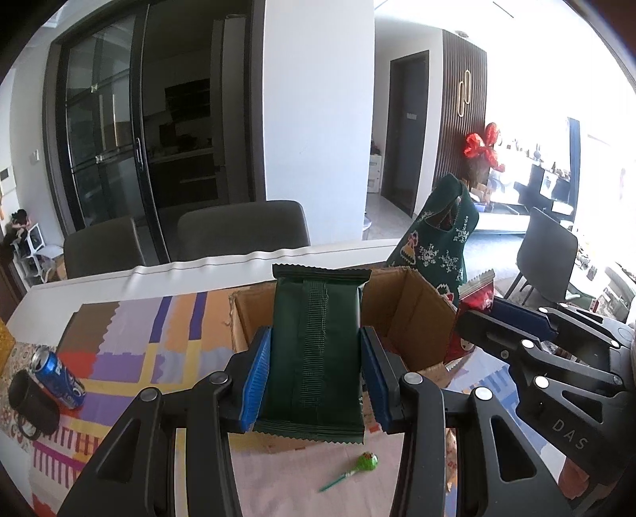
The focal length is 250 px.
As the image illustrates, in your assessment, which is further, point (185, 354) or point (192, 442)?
point (185, 354)

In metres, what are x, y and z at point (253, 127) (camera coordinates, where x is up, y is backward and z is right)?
(0.722, -1.060, -0.310)

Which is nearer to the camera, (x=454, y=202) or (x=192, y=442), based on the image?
(x=192, y=442)

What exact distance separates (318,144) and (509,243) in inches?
106.03

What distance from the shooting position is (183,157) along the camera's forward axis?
2609mm

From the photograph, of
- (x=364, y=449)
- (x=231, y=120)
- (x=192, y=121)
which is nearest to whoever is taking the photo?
(x=364, y=449)

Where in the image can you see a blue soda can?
[60, 376]

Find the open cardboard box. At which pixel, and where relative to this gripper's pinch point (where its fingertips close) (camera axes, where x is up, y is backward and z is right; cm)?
[413, 314], offset (-2.7, -18.5, 13.7)

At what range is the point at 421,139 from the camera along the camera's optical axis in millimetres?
2518

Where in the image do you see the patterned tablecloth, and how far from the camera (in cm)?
(131,354), 33.6 cm

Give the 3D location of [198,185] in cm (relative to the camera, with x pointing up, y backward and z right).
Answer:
(113.5, -285.3, -155.2)

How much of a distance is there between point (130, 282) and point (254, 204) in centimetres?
40.3

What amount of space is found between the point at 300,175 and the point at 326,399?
1.31 m

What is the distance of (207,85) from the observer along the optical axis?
2245 mm

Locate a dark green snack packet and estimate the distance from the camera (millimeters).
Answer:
(316, 350), 106 millimeters

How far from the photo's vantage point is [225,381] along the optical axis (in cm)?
7.4

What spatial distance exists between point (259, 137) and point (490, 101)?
2.61 meters

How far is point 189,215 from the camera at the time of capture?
595mm

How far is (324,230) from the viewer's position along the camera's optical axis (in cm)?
150.6

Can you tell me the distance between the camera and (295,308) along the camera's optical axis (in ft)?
0.38

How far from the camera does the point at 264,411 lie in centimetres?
9.9
